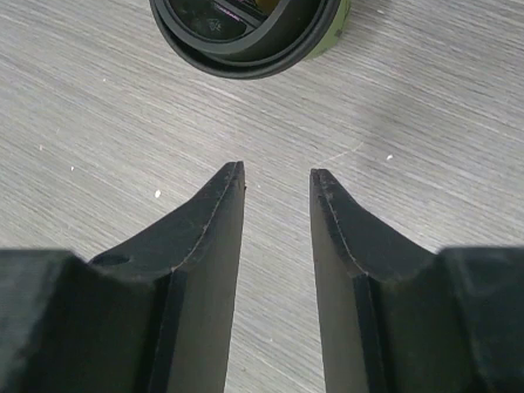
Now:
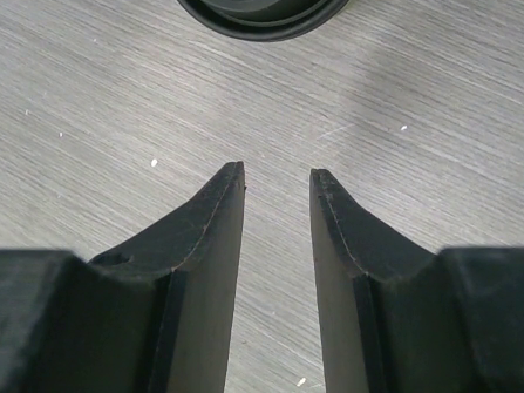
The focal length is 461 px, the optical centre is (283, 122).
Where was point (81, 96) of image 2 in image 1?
[91, 132]
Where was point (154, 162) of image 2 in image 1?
[157, 193]
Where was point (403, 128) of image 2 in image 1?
[389, 157]
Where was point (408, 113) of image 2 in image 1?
[393, 143]
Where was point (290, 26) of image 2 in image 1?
[268, 65]
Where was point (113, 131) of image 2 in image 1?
[119, 165]
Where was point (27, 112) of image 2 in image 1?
[41, 147]
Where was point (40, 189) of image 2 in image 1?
[52, 220]
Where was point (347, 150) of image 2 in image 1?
[337, 179]
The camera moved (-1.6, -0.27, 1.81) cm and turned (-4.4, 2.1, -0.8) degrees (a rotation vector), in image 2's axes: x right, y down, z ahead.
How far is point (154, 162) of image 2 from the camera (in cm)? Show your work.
Match in image 1: (157, 193)
Lens distortion: small
Without the rotation = (157, 193) rotated by (4.4, -2.1, 0.8) degrees = (139, 156)
Disparity in x = 139 - 154 = -15 px
Pixels from centre = 139 - 283 = -144 px
Depth = (focal length * move right - pixels from centre * move ahead) / disparity = (461 * (-1.6) - (-144) * 1.81) / (-15) = (-737.6 - (-260.64)) / (-15) = -476.96 / (-15) = 31.8 cm
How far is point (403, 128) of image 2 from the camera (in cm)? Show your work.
Match in image 1: (389, 157)
Lens distortion: small
Without the rotation = (389, 157) rotated by (4.4, -2.1, 0.8) degrees = (371, 123)
Disparity in x = 371 - 403 = -32 px
Pixels from centre = 371 - 283 = 88 px
Depth = (focal length * move right - pixels from centre * move ahead) / disparity = (461 * (-1.6) - 88 * 1.81) / (-32) = (-737.6 - 159.28) / (-32) = -896.88 / (-32) = 28.0 cm
